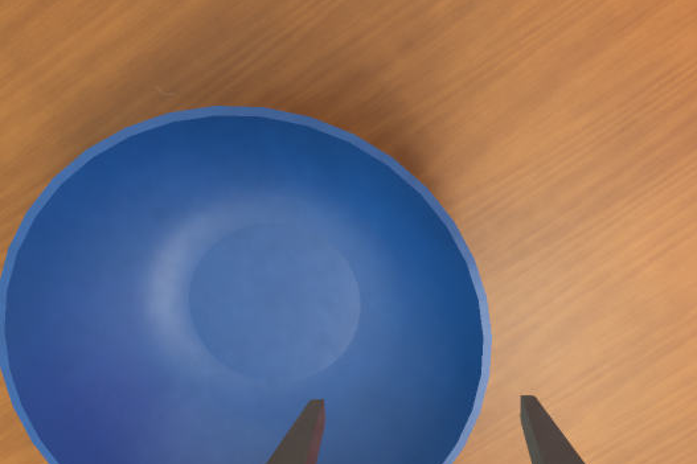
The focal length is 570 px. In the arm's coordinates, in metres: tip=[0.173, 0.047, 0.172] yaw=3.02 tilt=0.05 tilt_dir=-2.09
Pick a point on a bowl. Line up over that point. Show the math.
Bowl: at (241, 316)
Where the gripper would land: (417, 299)
Gap right in the picture ≈ -0.073 m
Gap up in the picture ≈ -0.010 m
Picture right, in the arm's axes = (cos(yaw), sin(yaw)) = (cos(3.02), sin(3.02)) = (-0.993, 0.121)
Picture up, in the arm's axes = (-sin(yaw), cos(yaw)) = (-0.121, -0.993)
Move = gap right * picture right + gap up * picture up = -0.073 * (-0.993, 0.121) + (-0.010) * (-0.121, -0.993) = (0.074, 0.001) m
Goal = tip + move = (0.173, 0.047) + (0.074, 0.001) = (0.247, 0.048) m
Distance to move = sqrt(0.074^2 + 0.001^2) = 0.074 m
Lined up before the move (within 0.02 m)? 0.074 >= 0.02, so no
